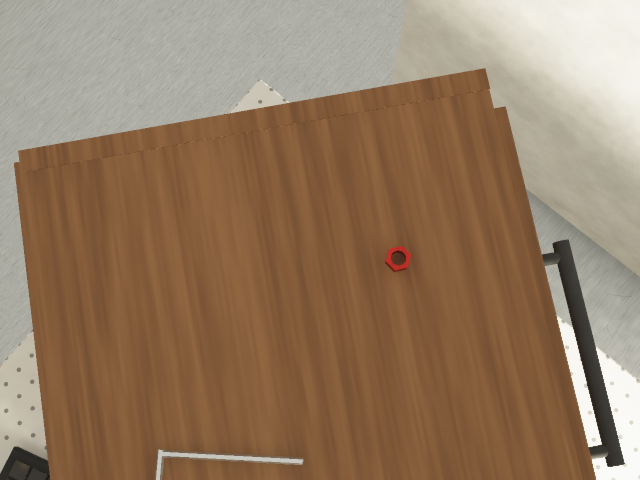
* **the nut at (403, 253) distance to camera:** 485 millimetres.
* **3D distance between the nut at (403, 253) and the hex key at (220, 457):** 152 millimetres.
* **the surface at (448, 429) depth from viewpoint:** 469 millimetres.
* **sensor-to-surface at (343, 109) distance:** 508 millimetres.
